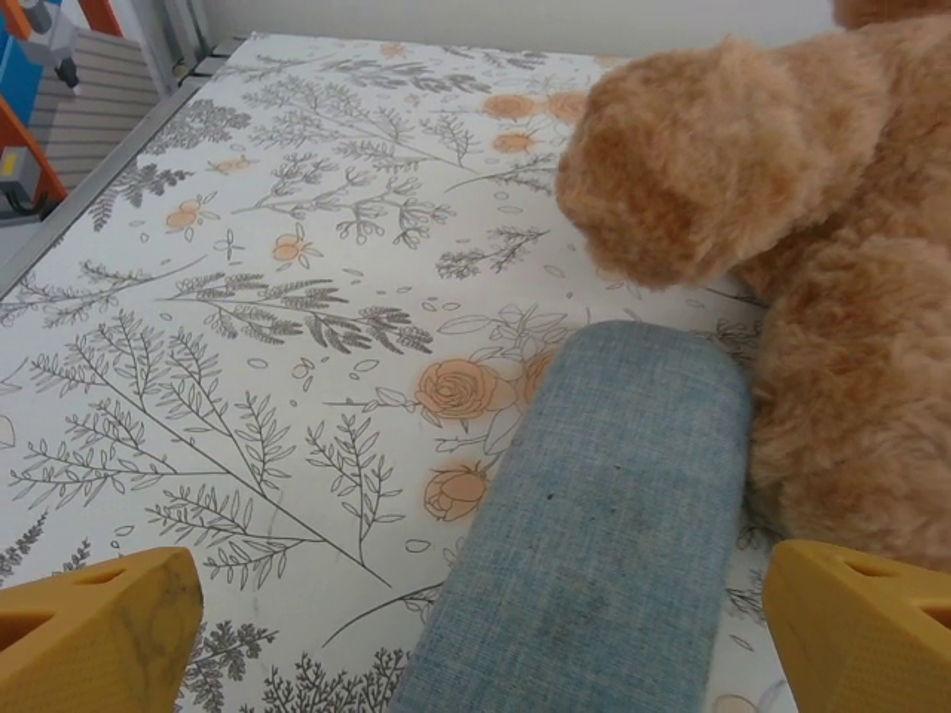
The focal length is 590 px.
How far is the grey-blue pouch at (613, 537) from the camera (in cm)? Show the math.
True size ≈ 5.9 cm
Endpoints: (480, 510), (729, 561)
Size in pixels = √((729 - 480)² + (561 - 510)²) = 254 px
Distance = focal length × true size / size in pixels = 590 × 5.9 / 254 = 13.7 cm
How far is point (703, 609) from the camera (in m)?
0.13
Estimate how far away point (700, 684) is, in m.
0.12
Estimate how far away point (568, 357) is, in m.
0.18
